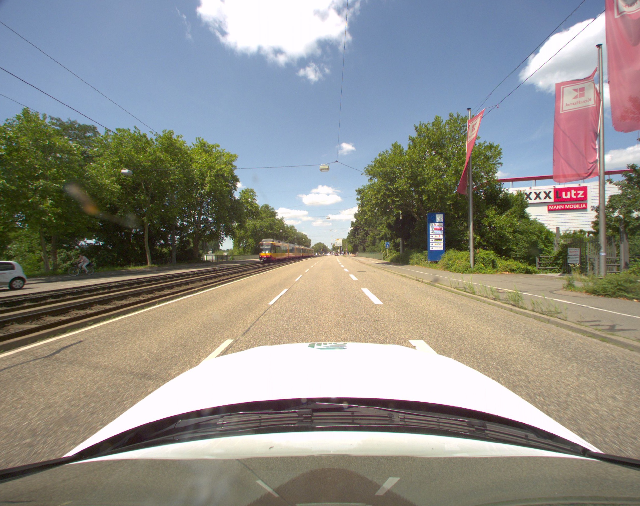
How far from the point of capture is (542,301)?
6.38m

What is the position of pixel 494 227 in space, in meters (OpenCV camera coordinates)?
(15.71, -2.18, 22.06)

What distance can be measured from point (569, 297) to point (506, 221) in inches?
713

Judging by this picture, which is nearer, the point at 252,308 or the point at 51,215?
the point at 252,308

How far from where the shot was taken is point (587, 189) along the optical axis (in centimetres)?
7477

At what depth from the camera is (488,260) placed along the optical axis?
47.2 ft

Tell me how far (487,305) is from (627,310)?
8.46ft

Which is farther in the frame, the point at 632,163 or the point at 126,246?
the point at 126,246

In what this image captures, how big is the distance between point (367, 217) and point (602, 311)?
729 inches

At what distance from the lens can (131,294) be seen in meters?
9.24

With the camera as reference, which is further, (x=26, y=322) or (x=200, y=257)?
(x=200, y=257)

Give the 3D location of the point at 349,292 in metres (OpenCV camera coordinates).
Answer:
(0.94, 1.50, 9.03)

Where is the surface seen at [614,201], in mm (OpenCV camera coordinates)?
(13248, -2260, 10926)

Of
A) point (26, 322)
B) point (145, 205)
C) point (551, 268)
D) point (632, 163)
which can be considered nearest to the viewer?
point (26, 322)

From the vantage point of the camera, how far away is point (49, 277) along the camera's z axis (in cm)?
1342

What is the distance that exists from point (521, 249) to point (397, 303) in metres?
21.0

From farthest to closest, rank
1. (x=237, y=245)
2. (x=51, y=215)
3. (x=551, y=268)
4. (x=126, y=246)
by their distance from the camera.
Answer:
(x=237, y=245) → (x=126, y=246) → (x=51, y=215) → (x=551, y=268)

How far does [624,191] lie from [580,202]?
308ft

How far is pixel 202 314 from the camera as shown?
5.89m

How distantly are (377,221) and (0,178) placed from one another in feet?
212

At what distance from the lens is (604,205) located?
10158 millimetres

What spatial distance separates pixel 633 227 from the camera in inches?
462

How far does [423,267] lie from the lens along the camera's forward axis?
20.0m
